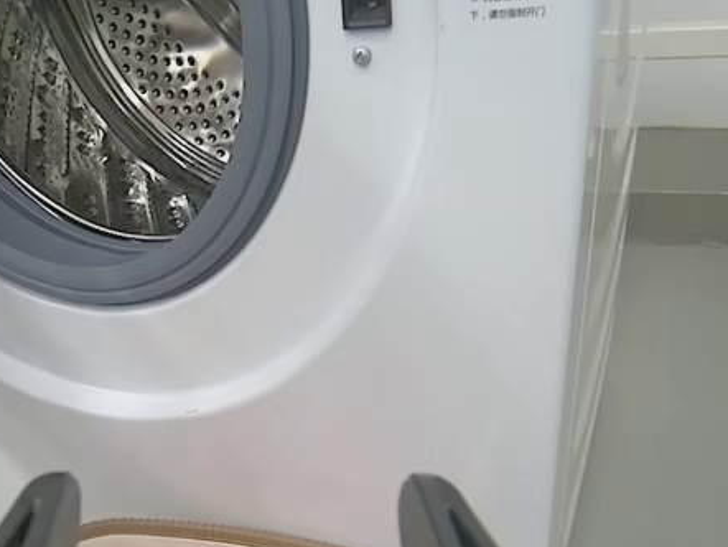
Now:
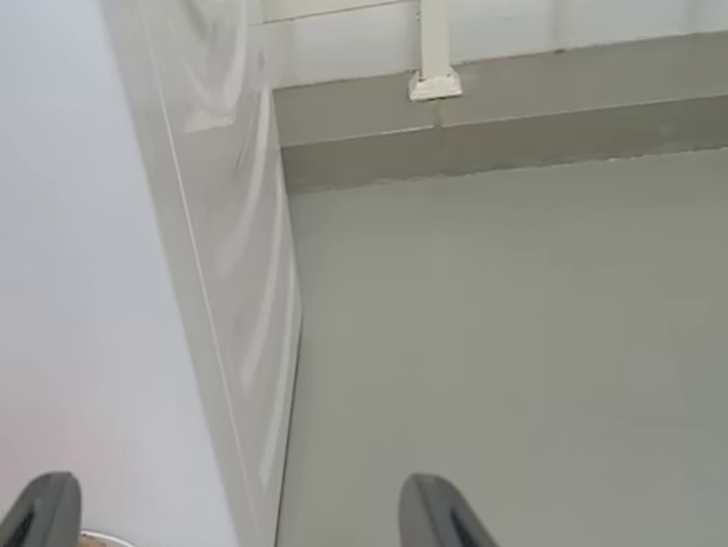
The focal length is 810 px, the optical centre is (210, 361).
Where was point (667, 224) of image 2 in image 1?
out of view
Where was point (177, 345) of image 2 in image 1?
[554, 404]
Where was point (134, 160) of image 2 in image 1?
[576, 216]
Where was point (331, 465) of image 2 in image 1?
[624, 544]
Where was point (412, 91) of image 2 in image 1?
out of view
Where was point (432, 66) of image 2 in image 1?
out of view
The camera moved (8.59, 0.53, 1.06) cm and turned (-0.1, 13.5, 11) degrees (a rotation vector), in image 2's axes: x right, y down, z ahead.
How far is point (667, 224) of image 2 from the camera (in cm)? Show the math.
Same point in image 1: out of view, so can't triangulate
Estimated depth: about 83.5 cm
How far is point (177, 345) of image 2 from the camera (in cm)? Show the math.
Same point in image 1: (554, 404)
Lens distortion: small
Corrected for the turn = (554, 404) rotated by (0.1, -13.5, -11) degrees = (348, 355)
Shift in x = 348 - 177 = 171 px
Pixels from centre = 348 - 210 = 138 px
Depth = (focal length * move right - pixels from centre * move ahead) / shift = (810 * 8.59 - 138 * 1.06) / 171 = (6957.9 - 146.28) / 171 = 6811.62 / 171 = 39.8 cm
